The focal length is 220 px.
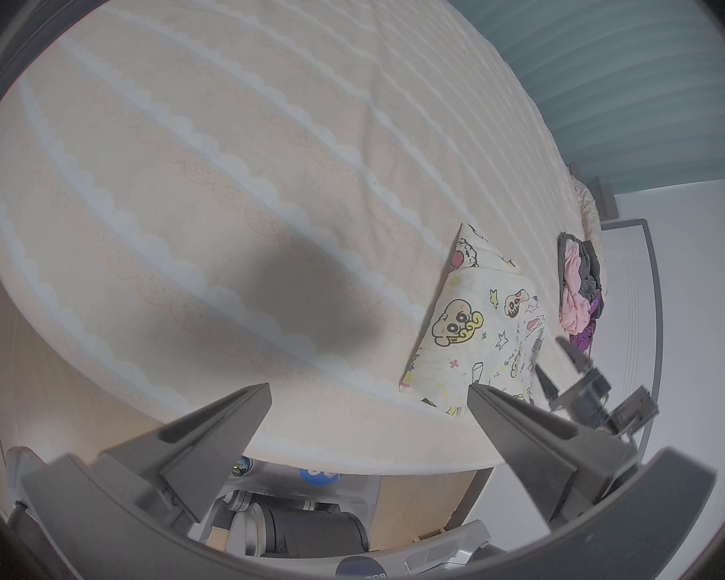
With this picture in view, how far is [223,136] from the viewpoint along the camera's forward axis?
0.121 metres

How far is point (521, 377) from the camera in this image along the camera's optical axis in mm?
281

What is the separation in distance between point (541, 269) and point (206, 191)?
0.577 metres

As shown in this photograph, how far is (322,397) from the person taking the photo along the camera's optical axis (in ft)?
0.504

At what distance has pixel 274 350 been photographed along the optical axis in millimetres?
139

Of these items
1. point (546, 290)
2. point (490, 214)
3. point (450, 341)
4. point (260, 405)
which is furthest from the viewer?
point (546, 290)

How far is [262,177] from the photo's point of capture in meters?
0.137

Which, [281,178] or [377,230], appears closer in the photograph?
[281,178]

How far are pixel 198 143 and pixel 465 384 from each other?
0.940 ft

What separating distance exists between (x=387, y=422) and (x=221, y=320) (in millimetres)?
165

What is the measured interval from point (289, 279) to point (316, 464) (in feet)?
0.511

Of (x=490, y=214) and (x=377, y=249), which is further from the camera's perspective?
(x=490, y=214)

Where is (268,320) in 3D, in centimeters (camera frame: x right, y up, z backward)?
(-6.3, -2.0, -13.8)

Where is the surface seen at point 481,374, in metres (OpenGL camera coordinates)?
(0.116, -0.083, -0.188)

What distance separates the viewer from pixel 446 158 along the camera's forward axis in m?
0.240

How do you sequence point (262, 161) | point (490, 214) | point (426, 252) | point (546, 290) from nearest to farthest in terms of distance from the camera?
point (262, 161)
point (426, 252)
point (490, 214)
point (546, 290)

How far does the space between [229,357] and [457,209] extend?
278 mm

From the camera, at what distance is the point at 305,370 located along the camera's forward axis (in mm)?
149

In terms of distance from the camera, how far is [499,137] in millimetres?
339

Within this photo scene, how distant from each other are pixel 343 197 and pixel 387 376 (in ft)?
0.516

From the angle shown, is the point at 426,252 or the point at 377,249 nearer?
the point at 377,249

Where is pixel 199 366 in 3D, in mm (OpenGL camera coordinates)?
(-105, -49, -115)

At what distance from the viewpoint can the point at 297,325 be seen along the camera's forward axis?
14.7cm
